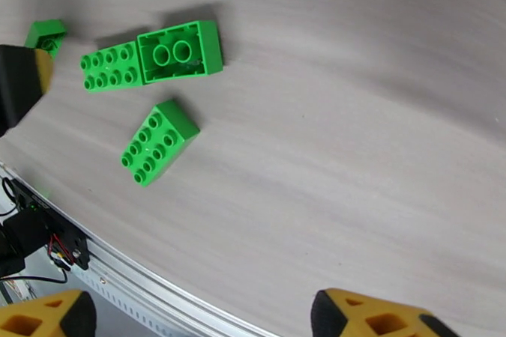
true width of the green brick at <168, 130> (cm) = 3
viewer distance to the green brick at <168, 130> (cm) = 21
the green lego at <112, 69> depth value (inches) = 8
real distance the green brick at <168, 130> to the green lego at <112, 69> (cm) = 6
